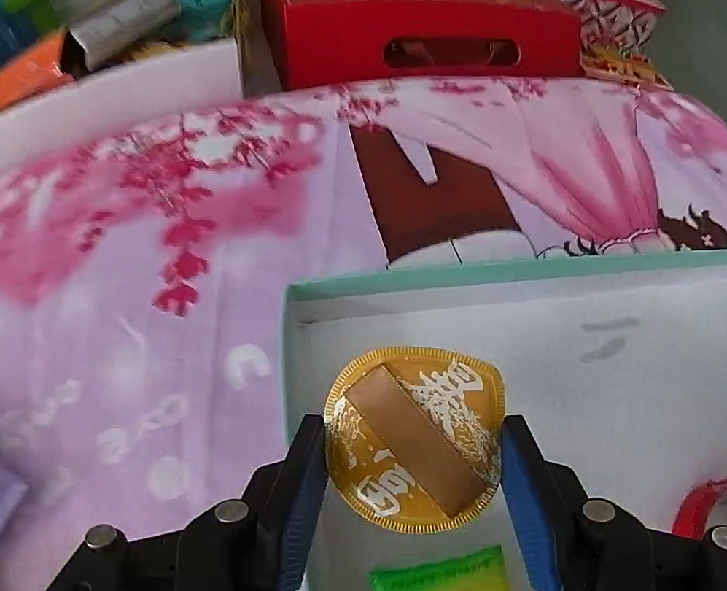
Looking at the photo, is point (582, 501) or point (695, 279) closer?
point (582, 501)

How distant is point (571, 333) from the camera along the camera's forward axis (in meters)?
0.20

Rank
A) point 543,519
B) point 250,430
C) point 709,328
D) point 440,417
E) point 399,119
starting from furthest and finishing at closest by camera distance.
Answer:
point 399,119 > point 709,328 > point 250,430 > point 440,417 > point 543,519

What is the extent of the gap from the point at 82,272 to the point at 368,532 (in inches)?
7.85

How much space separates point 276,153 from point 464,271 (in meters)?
0.15

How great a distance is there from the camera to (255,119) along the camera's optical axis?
0.29 metres

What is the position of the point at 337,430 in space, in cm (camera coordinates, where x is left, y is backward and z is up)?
(0.7, -11.0, -3.4)

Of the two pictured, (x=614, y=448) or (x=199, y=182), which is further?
(x=199, y=182)

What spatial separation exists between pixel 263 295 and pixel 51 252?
0.14m

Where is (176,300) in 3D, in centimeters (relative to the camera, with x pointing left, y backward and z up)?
(9.3, -20.9, -0.2)

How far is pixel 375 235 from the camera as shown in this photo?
236 mm

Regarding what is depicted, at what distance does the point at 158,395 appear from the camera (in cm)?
18.2

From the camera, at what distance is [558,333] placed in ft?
0.66

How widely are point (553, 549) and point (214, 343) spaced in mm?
170

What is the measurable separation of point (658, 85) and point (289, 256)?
57.1 centimetres

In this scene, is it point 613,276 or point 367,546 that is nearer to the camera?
point 367,546

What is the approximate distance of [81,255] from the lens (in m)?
0.22

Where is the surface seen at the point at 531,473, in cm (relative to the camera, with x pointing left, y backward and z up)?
(-3.4, -8.3, -3.7)

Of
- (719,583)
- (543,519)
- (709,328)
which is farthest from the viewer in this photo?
(709,328)

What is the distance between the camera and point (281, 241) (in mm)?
232

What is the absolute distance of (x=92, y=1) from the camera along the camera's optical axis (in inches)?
16.63

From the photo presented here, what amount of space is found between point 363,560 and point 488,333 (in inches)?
4.52

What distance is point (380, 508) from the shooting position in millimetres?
104
